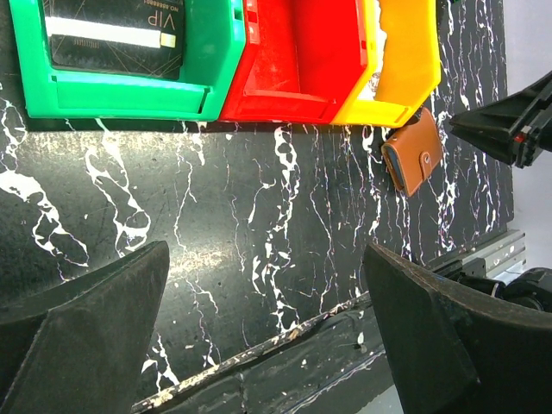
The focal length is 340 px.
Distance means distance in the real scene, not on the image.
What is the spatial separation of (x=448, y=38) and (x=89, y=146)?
0.536 metres

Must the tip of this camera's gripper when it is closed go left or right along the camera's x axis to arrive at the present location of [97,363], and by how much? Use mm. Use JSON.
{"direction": "left", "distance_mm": 44}

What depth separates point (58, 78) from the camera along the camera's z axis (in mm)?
183

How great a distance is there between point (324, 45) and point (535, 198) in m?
0.603

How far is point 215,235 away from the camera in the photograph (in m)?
0.291

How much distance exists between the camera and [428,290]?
9.1 cm

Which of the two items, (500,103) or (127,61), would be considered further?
(500,103)

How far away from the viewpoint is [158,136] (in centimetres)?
26.1

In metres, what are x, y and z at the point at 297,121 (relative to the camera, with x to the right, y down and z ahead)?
(0.025, -0.080, 0.304)

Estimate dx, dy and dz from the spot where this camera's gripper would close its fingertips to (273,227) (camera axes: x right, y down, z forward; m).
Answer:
(0.006, -0.001, 0.179)

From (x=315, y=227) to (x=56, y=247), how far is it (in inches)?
9.22

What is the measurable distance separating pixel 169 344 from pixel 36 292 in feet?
0.340

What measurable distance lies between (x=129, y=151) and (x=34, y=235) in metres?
0.084

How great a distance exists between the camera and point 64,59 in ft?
0.713

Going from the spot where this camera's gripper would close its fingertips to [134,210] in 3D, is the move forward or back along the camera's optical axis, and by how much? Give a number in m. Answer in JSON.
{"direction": "forward", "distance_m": 0.103}

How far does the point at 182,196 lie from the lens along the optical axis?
27.4cm

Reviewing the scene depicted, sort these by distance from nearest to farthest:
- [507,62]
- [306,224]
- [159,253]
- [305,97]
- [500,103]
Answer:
[159,253] → [305,97] → [306,224] → [500,103] → [507,62]

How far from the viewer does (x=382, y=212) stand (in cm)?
42.5

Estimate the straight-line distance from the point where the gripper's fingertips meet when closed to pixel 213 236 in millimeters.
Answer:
149

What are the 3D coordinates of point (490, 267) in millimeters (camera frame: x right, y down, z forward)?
(404, 106, 611)

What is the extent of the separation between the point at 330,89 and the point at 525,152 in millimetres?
268

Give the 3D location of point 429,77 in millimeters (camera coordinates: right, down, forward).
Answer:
(168, -140, 354)

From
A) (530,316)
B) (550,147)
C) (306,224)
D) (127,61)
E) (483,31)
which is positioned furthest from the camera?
(483,31)

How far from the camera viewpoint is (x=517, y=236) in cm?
67.9

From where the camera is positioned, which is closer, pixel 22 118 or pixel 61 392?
pixel 61 392

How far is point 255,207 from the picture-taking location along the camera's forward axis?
12.41 inches

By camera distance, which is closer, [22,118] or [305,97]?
[22,118]
